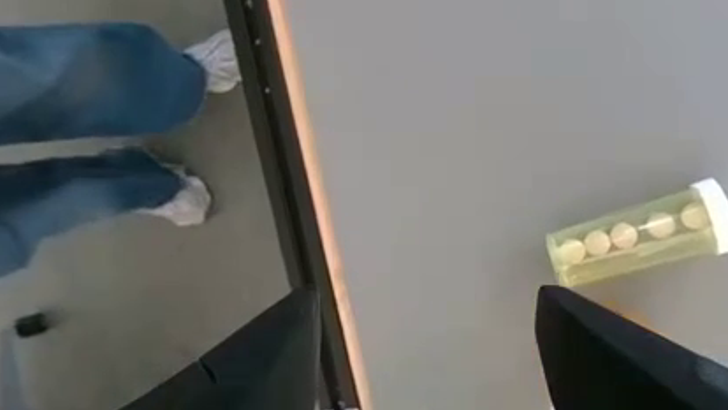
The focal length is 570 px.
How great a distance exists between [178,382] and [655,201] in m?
0.195

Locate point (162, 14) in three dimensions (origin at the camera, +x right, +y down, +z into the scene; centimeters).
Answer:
(-40.6, -38.4, 117.9)

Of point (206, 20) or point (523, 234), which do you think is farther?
point (206, 20)

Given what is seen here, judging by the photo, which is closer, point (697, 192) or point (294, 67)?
point (697, 192)

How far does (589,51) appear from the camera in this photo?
0.709ft

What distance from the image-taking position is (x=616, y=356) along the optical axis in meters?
0.077

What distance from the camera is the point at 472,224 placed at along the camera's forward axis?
0.237m

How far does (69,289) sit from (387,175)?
1.327 metres

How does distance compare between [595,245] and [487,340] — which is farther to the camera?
[487,340]

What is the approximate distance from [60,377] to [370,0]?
1470mm

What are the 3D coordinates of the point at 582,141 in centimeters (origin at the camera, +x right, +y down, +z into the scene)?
(8.6, -2.5, 22.0)

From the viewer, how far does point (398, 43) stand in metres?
0.239

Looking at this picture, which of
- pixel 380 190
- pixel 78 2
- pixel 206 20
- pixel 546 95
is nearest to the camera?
pixel 546 95

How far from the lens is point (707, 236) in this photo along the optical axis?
7.50 inches

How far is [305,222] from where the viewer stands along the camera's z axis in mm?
262

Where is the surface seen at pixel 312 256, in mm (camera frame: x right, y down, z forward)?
(-23, 24, 263)

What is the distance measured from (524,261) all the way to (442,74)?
0.275ft

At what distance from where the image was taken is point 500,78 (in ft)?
0.747

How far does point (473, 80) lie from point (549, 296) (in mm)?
146

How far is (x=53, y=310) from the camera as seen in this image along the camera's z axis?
137.9cm

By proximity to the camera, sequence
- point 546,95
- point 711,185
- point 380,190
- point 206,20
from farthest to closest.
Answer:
point 206,20 → point 380,190 → point 546,95 → point 711,185

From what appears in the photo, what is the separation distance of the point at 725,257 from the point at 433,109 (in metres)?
0.126

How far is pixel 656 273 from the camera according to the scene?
0.707 feet
